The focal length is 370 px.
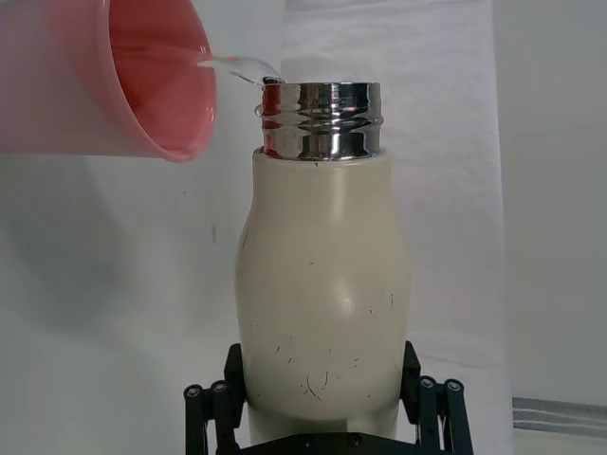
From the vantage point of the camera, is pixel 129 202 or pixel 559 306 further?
pixel 559 306

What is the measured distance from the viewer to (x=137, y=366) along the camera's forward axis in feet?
0.787

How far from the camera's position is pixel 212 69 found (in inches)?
6.47

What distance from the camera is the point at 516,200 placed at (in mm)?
740

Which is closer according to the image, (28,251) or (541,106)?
(28,251)

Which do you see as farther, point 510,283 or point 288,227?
point 510,283

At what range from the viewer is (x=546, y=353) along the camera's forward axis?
676 millimetres

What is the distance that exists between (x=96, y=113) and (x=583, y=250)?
0.825 meters

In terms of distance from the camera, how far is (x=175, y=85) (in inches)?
6.47

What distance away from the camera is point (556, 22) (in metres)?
0.759

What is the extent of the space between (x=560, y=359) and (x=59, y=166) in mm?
800

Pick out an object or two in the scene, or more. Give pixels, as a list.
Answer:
- cup lid [124,76]

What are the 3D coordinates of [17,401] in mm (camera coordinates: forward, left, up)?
(163, 128, -74)

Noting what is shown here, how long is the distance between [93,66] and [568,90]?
35.11 inches

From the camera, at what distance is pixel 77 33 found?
0.108 metres

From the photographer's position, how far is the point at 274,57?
20.18 inches

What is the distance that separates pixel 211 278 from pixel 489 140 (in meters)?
0.428

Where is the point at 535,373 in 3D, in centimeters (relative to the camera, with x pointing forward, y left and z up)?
(67.3, -41.5, -25.4)
